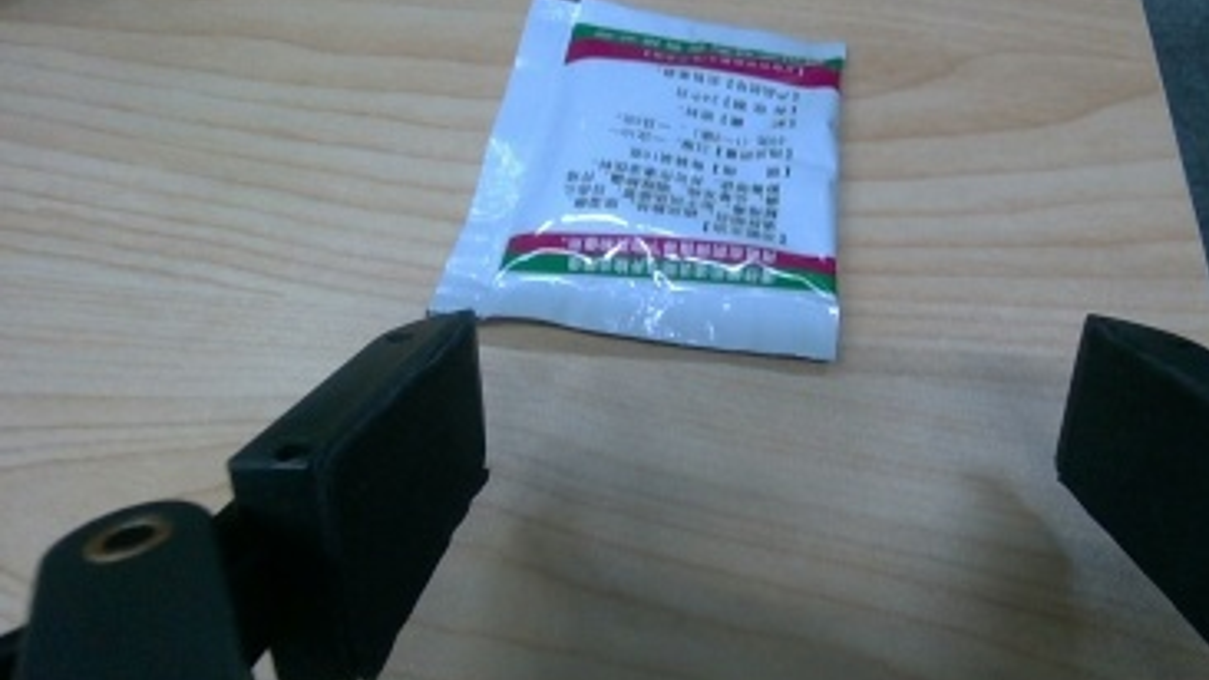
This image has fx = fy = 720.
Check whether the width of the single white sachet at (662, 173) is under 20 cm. Yep.
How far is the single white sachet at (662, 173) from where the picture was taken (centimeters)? Depth: 13.5 cm.
